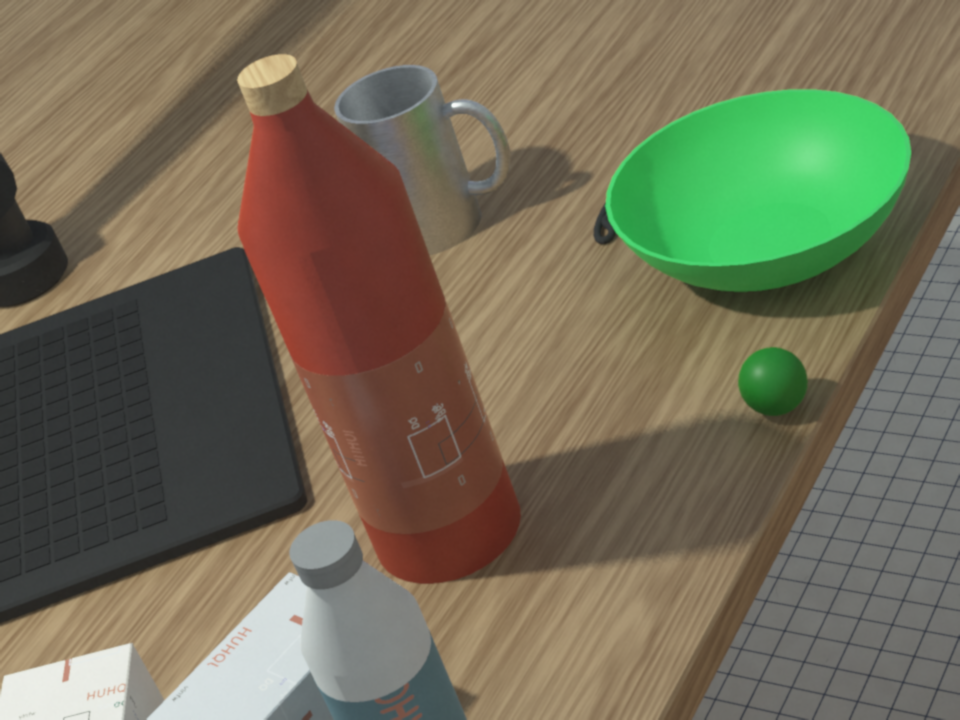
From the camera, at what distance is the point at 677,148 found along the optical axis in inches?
48.89

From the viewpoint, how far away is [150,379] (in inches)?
49.35

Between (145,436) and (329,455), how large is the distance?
13.5 cm

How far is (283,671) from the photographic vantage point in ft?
2.99

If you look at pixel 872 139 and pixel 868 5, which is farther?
pixel 868 5

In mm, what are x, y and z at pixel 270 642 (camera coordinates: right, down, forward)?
(-106, 143, 930)

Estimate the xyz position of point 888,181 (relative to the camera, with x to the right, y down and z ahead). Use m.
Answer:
(0.260, -0.113, 1.166)

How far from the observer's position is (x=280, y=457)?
1.15 m

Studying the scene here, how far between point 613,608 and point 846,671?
940 mm

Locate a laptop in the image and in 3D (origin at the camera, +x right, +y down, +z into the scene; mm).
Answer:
(139, 432), at (-224, 48, 1206)

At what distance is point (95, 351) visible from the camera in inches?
51.14

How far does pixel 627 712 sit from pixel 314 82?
0.79 meters

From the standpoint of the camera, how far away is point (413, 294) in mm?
934

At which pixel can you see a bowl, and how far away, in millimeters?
(760, 188), 1238 millimeters

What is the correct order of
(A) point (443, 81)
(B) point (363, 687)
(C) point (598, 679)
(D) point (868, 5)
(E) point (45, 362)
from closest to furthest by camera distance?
1. (B) point (363, 687)
2. (C) point (598, 679)
3. (E) point (45, 362)
4. (D) point (868, 5)
5. (A) point (443, 81)

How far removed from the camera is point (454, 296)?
49.29 inches

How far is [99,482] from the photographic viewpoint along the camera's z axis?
1.18m

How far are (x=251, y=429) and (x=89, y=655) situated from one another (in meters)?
0.24
